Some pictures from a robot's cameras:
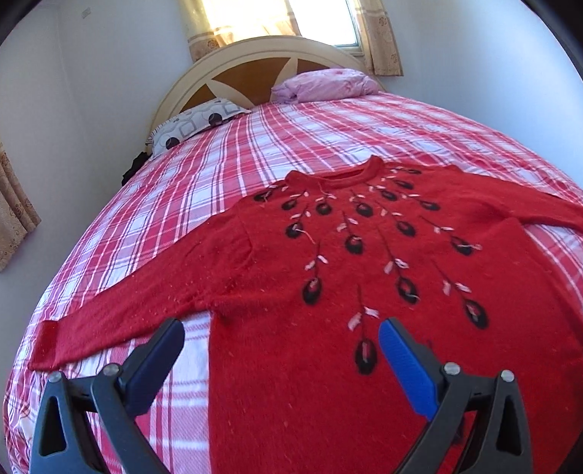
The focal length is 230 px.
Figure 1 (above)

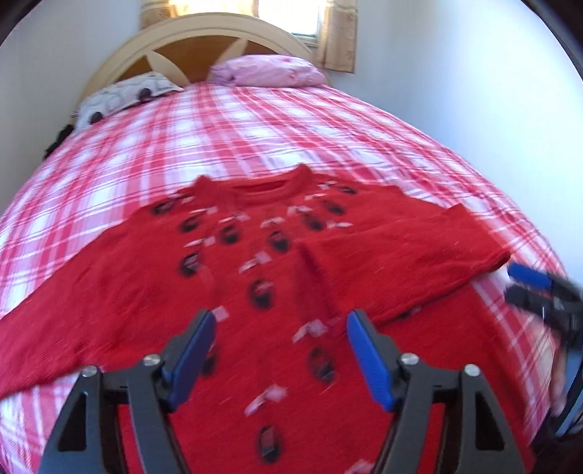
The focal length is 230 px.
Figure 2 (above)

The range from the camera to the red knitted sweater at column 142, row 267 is 0.182 m.
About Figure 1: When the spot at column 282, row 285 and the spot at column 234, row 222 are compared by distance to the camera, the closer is the spot at column 282, row 285.
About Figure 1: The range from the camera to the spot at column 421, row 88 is 1.270 m.
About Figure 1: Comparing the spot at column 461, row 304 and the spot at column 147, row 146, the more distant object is the spot at column 147, row 146.
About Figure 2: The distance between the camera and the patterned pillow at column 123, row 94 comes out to 0.694 m.
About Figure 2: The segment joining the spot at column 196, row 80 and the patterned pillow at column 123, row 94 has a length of 0.533 m.
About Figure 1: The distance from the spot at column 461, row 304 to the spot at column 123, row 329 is 0.325 m.
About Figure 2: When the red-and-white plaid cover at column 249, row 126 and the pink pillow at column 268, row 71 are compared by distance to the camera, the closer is the red-and-white plaid cover.
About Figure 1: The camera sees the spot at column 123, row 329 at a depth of 0.192 m.
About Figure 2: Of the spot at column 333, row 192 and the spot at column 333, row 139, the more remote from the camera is the spot at column 333, row 139.
